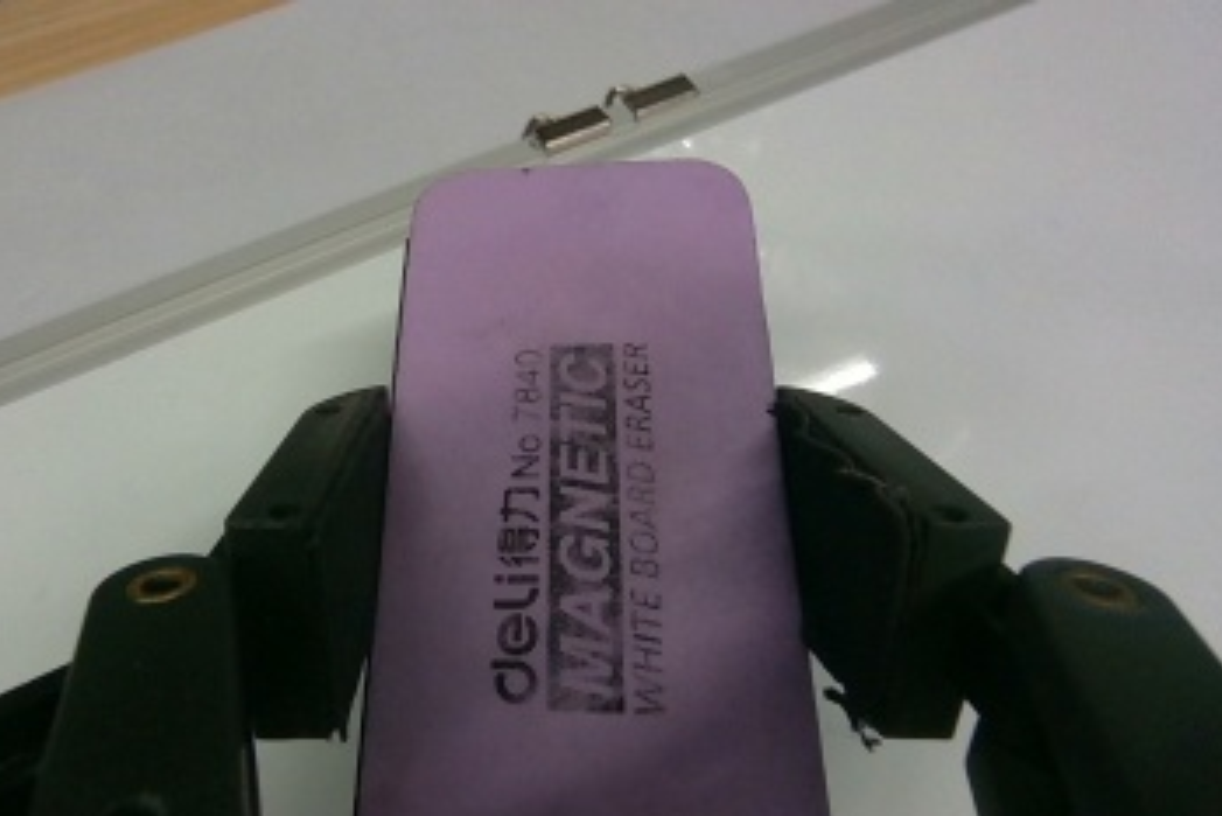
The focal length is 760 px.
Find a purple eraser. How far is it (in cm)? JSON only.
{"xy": [593, 712], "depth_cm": 7.7}
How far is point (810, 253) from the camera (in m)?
0.17
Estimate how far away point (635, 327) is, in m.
0.10
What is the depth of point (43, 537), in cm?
15.2
